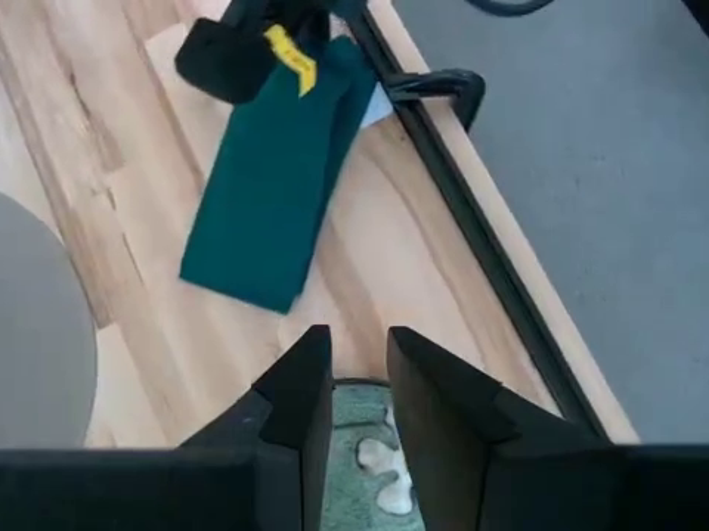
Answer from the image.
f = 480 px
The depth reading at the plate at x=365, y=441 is 398 mm.
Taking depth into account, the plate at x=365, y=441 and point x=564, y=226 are 1004 mm apart.
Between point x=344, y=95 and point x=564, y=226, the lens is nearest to point x=344, y=95.
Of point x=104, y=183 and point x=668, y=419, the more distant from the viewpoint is point x=668, y=419.
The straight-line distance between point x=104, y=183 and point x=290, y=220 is 187 mm.
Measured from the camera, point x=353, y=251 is 426 mm away.
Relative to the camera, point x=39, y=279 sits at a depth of 432 mm.
